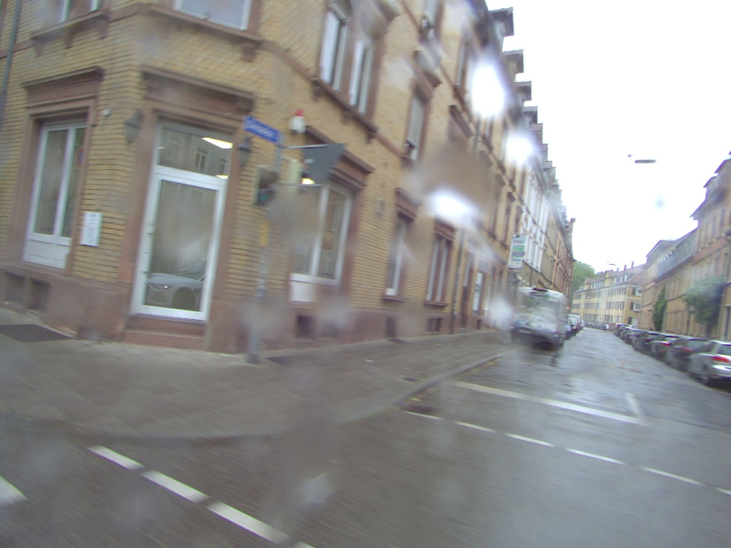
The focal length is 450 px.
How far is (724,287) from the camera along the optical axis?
2723 cm

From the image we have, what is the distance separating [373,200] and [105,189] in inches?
225

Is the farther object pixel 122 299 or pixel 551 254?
pixel 551 254

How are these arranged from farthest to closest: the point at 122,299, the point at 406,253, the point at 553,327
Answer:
the point at 553,327
the point at 406,253
the point at 122,299

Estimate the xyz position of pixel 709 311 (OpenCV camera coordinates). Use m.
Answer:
(21.98, 2.29, 28.32)

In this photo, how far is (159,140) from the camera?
7.26 meters

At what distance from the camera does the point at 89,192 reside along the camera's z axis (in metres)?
7.16

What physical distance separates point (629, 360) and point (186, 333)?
19.8 metres

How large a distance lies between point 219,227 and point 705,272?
124 ft

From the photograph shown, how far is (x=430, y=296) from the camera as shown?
1602 centimetres

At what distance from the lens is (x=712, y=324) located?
2837 centimetres

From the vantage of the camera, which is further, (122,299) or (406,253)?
(406,253)

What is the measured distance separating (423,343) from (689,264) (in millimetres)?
37037

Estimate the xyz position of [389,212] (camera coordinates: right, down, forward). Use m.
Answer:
(0.62, -1.54, 11.73)

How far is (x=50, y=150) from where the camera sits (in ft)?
28.9

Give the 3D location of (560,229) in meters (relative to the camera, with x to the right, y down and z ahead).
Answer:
(23.85, -5.16, 54.64)

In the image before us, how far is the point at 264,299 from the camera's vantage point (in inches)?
275

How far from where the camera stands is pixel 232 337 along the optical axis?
716cm

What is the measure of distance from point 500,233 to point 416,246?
12.1 m

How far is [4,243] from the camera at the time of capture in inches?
339

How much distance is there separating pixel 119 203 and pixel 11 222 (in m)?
3.19

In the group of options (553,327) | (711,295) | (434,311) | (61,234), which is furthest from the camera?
(711,295)

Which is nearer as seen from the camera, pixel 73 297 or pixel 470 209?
pixel 73 297
